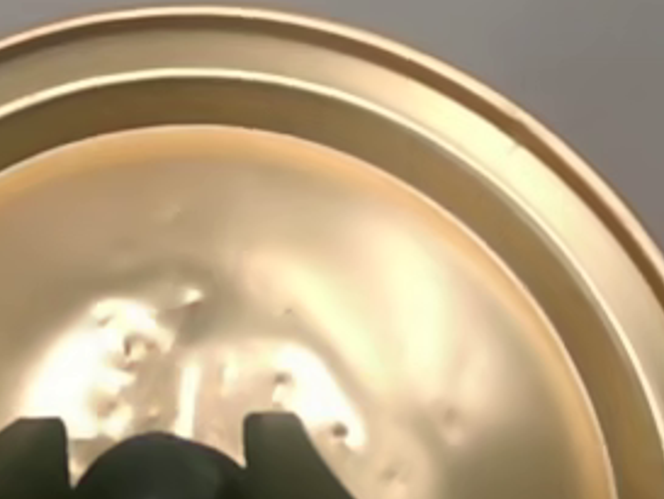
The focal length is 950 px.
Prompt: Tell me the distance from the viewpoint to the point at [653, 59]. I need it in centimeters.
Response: About 33.2 centimeters.

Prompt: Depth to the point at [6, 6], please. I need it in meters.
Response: That's 0.226 meters.

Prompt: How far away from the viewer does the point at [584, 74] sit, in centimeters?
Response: I'd say 32.4 centimeters.

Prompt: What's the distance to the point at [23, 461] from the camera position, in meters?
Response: It's roughly 0.107 meters from the lens.

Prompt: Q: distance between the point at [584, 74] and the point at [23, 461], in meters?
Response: Close to 0.262 meters.

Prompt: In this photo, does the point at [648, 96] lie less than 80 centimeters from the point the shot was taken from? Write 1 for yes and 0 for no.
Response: 1

